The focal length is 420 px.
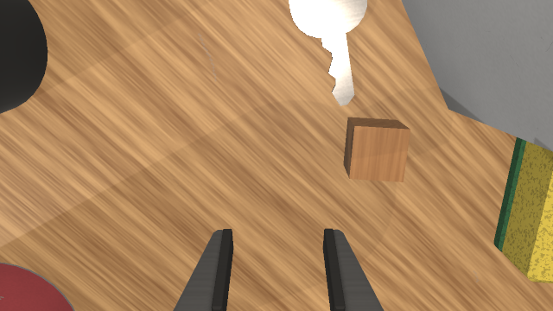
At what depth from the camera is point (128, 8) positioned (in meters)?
0.151

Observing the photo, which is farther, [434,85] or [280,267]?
[280,267]

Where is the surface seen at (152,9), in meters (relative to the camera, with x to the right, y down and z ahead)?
(-0.044, -0.052, 0.151)

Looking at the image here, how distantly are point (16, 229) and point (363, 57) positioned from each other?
0.512ft

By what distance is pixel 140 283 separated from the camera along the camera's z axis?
179 millimetres

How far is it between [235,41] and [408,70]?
6.3cm

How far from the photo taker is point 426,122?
0.513 feet

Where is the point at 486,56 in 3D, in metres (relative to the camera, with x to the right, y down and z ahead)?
(0.050, -0.024, 0.101)

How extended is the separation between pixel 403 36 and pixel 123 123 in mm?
109

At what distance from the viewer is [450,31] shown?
0.115 m

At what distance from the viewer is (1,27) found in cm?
12.8

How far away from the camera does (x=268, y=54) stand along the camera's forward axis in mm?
153

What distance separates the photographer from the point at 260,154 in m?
0.162

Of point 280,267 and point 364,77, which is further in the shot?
point 280,267

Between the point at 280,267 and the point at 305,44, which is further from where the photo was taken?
the point at 280,267

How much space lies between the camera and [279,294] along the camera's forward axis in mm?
177

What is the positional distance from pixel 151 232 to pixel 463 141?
12.8cm
